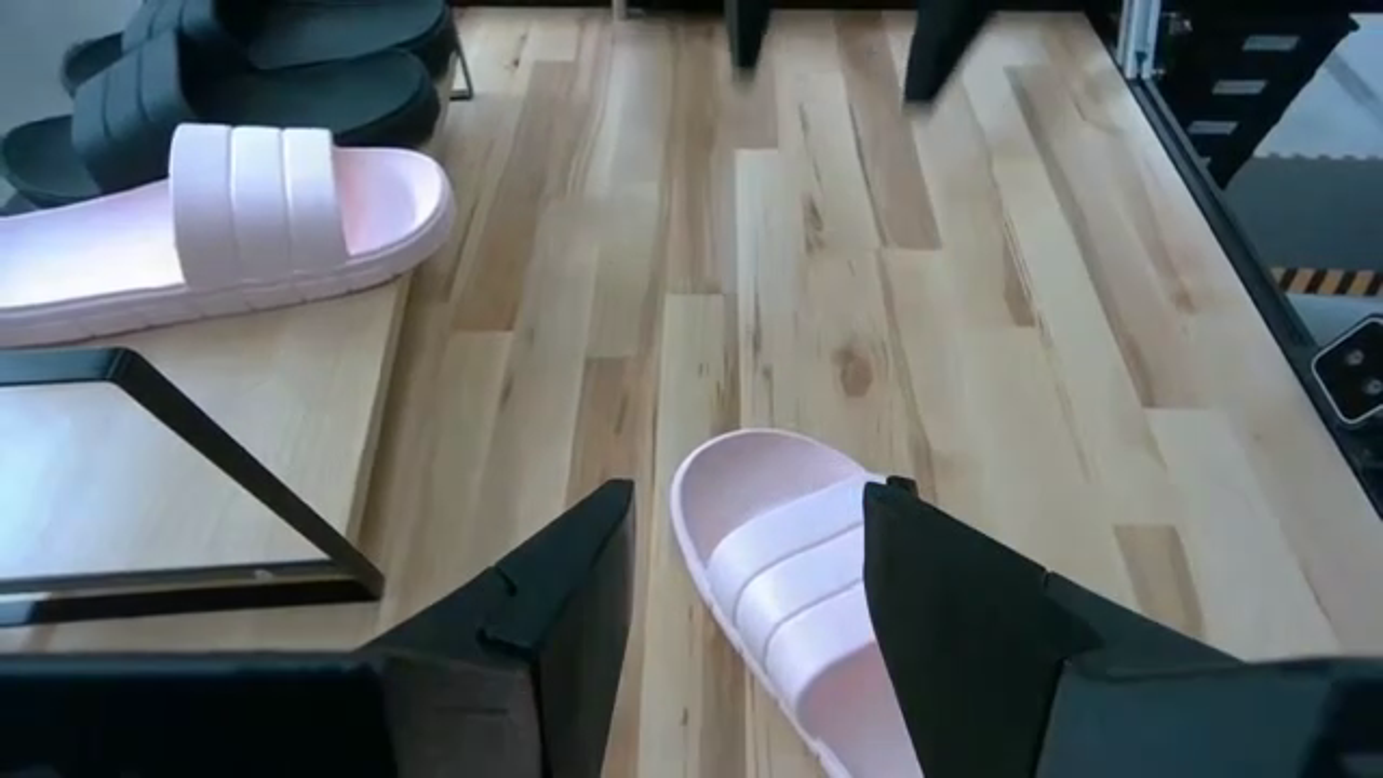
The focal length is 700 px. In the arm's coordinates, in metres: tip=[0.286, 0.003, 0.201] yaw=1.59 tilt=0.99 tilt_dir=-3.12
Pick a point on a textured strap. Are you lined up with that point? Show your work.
Textured strap: at (251, 176)
Going straight down, the gripper lands at: (729, 757)
Gap right in the image: about -0.229 m
Gap up in the image: about 0.237 m
Image right, in the arm's axes = (cos(yaw), sin(yaw)) = (cos(1.59), sin(1.59)) = (-0.019, 1.000)
Image up, in the arm's axes = (-sin(yaw), cos(yaw)) = (-1.000, -0.019)
Move = gap right * image right + gap up * image up = -0.229 * (-0.019, 1.000) + 0.237 * (-1.000, -0.019) = (-0.233, -0.234) m
Goal = tip + move = (0.286, 0.003) + (-0.233, -0.234) = (0.053, -0.231) m
Length of the move = sqrt((-0.233)^2 + (-0.234)^2) = 0.330 m
Lined up (within 0.02 m)? 0.330 >= 0.02, so no
